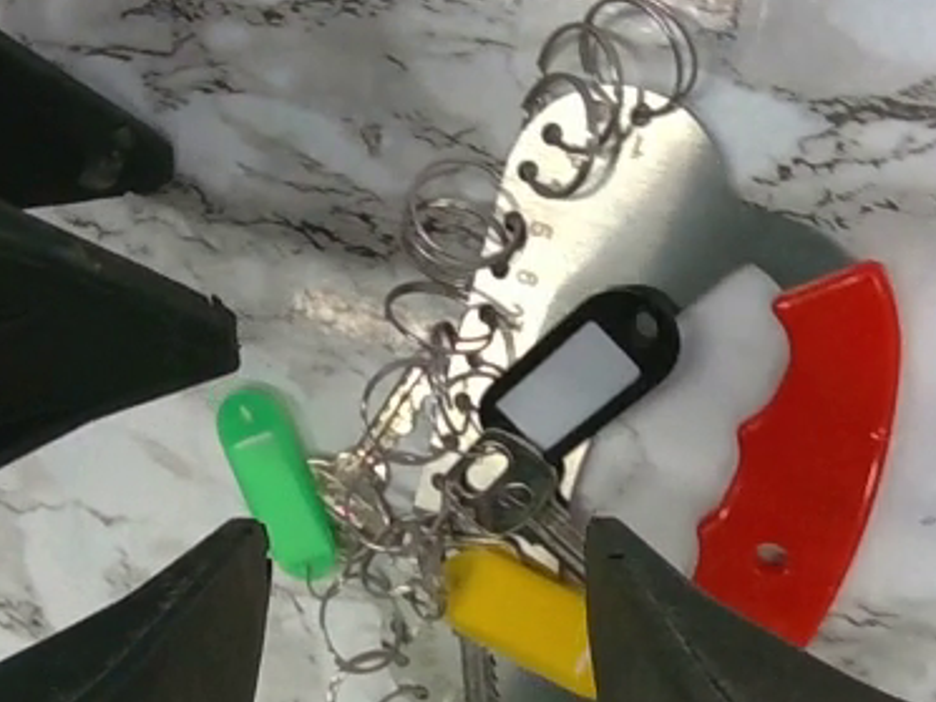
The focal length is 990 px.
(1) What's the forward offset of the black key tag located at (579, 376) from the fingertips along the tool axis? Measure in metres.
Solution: 0.050 m
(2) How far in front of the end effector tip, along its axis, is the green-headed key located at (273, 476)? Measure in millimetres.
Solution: 58 mm
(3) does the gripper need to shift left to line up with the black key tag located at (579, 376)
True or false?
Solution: false
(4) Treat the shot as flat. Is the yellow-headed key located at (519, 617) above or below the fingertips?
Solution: below
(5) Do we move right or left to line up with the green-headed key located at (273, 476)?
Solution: left
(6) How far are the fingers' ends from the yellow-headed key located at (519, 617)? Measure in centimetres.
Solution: 7.3 cm
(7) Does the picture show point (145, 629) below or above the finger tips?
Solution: below
